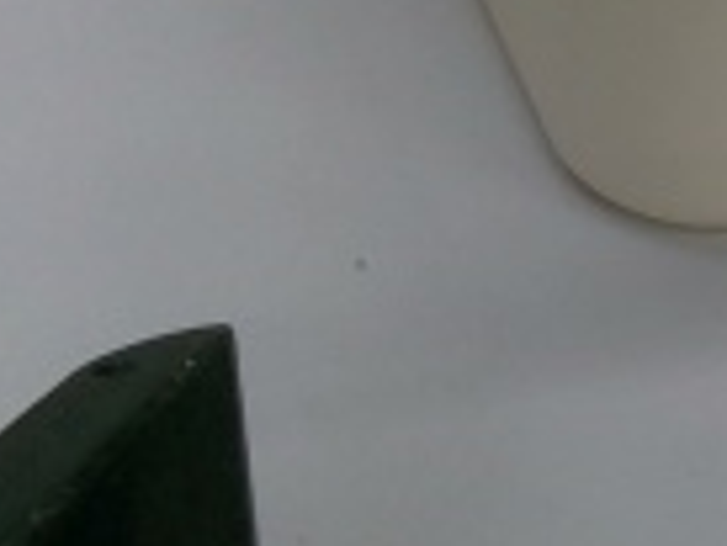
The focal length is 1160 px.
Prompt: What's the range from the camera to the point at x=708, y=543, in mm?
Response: Roughly 174 mm.

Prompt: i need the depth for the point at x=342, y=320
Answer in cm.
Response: About 21.2 cm.

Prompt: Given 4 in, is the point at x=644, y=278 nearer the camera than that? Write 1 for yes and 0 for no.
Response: 0

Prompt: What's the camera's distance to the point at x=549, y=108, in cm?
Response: Roughly 23.2 cm from the viewpoint.

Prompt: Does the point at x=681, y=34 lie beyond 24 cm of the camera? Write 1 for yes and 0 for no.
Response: 0

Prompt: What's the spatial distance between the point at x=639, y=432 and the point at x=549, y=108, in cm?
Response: Around 7.4 cm, point to point.

